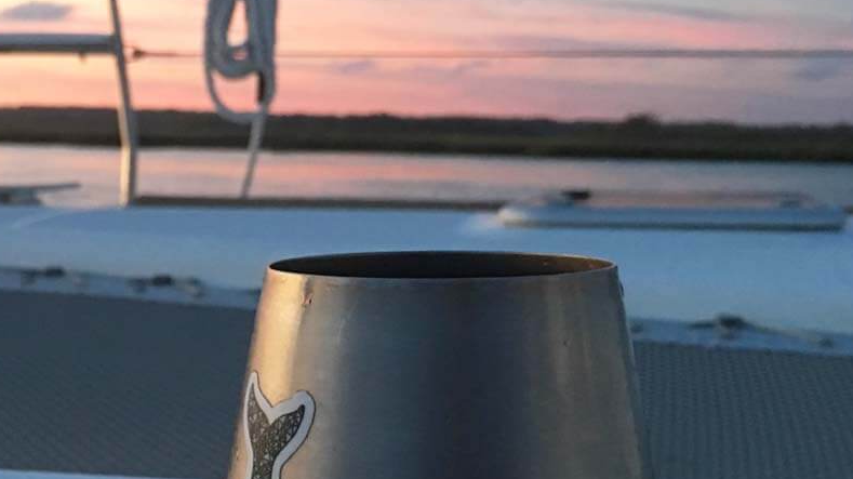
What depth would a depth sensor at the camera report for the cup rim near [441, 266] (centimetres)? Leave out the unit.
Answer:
44
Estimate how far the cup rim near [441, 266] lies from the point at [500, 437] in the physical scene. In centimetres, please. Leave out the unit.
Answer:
4
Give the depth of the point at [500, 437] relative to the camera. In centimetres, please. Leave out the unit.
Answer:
41
